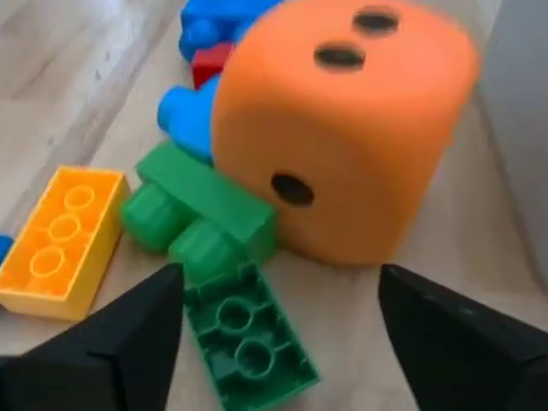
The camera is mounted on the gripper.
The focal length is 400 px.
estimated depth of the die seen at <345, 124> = 11.9 cm
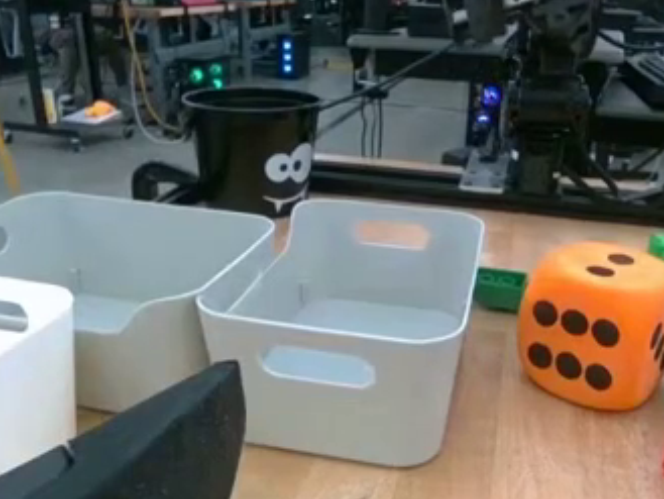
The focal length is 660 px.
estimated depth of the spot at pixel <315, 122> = 62.0 cm
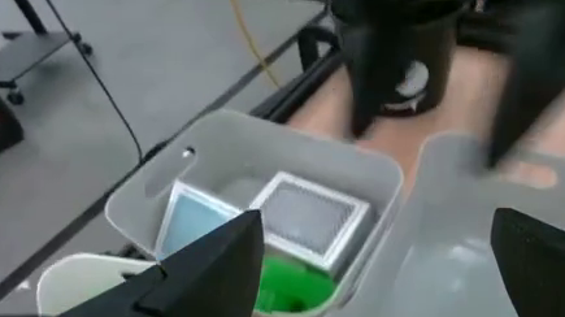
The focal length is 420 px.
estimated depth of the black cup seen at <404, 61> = 21.7 cm
